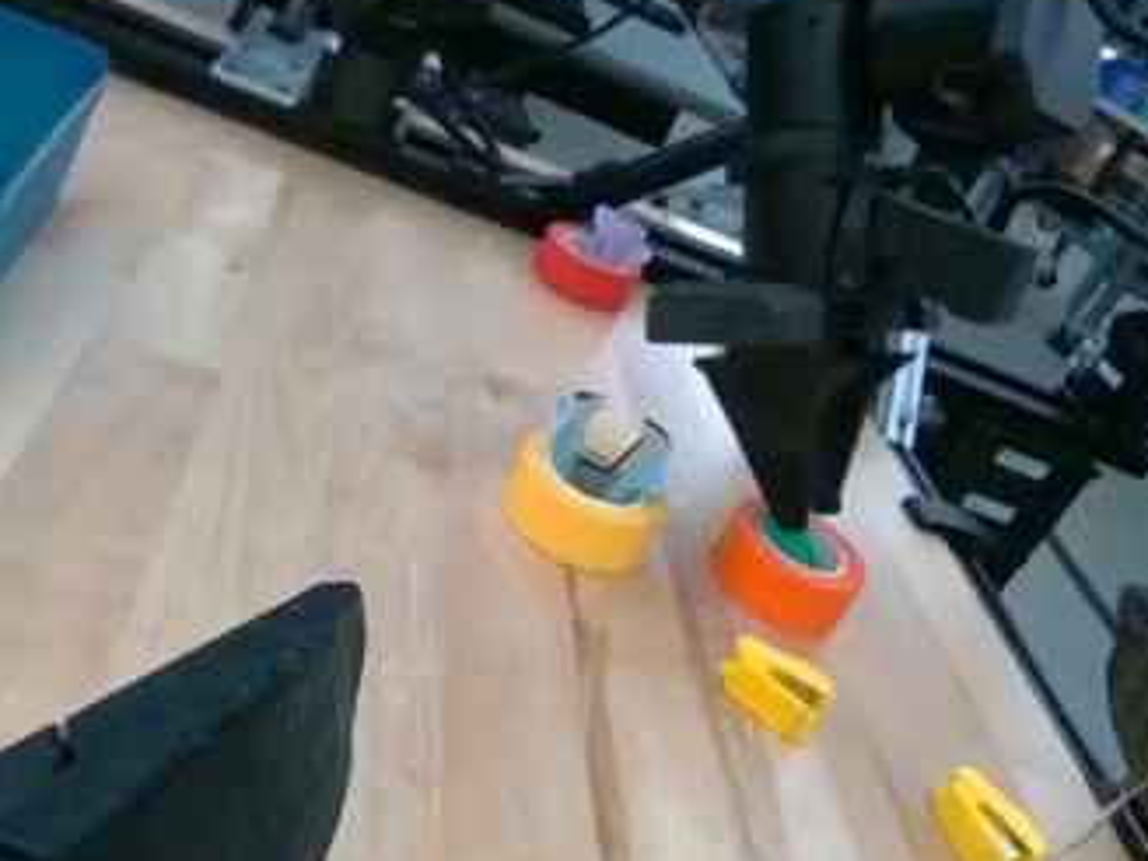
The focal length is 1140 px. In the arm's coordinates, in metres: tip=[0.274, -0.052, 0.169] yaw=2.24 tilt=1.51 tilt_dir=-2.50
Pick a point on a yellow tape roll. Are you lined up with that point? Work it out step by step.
Yellow tape roll: pixel (586, 484)
Where the gripper would land if lowered straight down: below the picture
Gap right in the picture ≈ 0.036 m
Gap up in the picture ≈ 0.298 m
Picture right, in the arm's axes = (cos(yaw), sin(yaw)) = (cos(2.24), sin(2.24)) = (-0.620, 0.784)
Picture up, in the arm's axes = (-sin(yaw), cos(yaw)) = (-0.784, -0.620)
Move = gap right × picture right + gap up × picture up = 0.036 × (-0.620, 0.784) + 0.298 × (-0.784, -0.620) = (-0.256, -0.157) m
Goal = tip + move = (0.274, -0.052) + (-0.256, -0.157) = (0.018, -0.209) m
Distance to move = √((-0.256)² + (-0.157)²) = 0.300 m
Lined up (within 0.02 m)? 0.300 ≥ 0.02, so no
